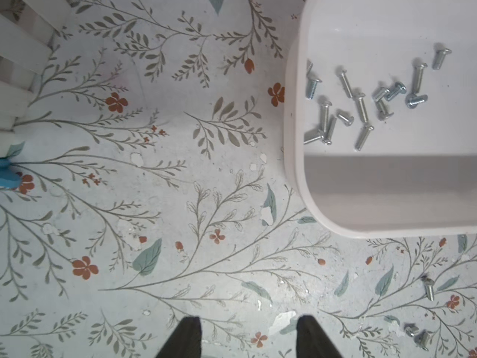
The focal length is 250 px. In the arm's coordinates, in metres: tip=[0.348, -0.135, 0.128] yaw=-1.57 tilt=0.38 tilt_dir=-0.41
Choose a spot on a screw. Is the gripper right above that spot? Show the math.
Screw: at (367, 129)
Where the gripper would land: (231, 232)
Offset right in the picture ≈ 0.118 m
Offset up in the picture ≈ 0.083 m
Picture right, in the arm's axes = (cos(yaw), sin(yaw)) = (cos(-1.57), sin(-1.57)) = (0.001, -1.000)
Picture up, in the arm's axes = (-sin(yaw), cos(yaw)) = (1.000, 0.001)
Move = offset right · picture right + offset up · picture up = 0.118 · (0.001, -1.000) + 0.083 · (1.000, 0.001) = (0.083, -0.118) m
Goal = tip + move = (0.348, -0.135) + (0.083, -0.118) = (0.431, -0.253) m
Distance to move = √(0.083² + (-0.118)²) = 0.144 m
Lined up (within 0.02 m)? 0.144 ≥ 0.02, so no
